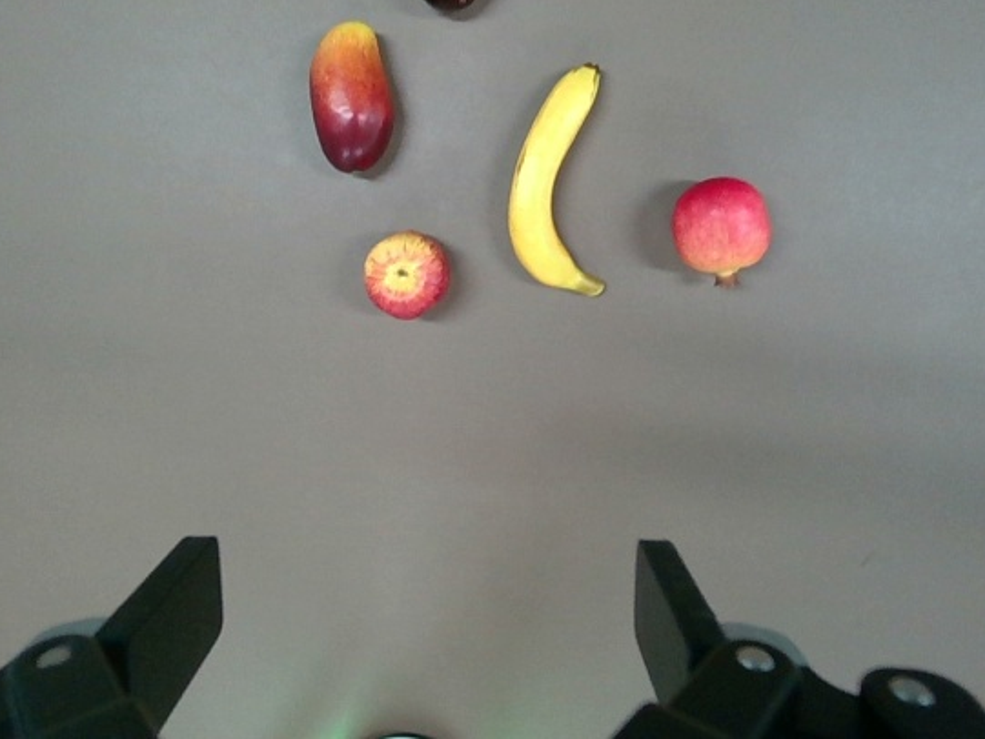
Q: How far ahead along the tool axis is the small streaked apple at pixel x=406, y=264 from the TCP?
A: 414 millimeters.
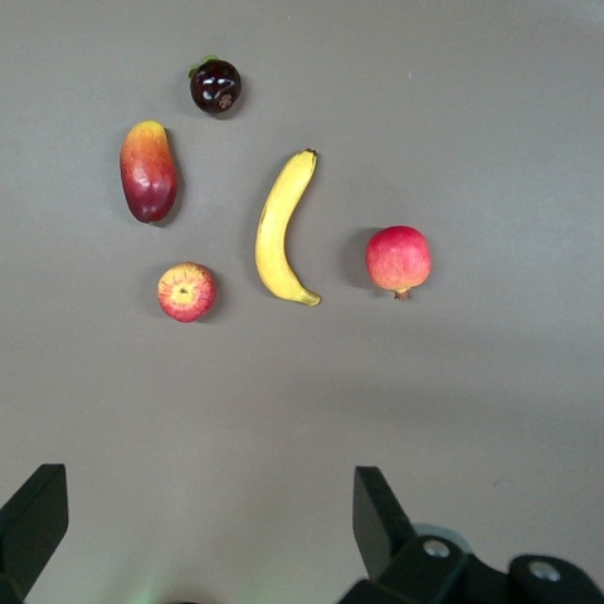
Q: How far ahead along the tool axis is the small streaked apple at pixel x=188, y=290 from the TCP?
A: 426 millimeters.
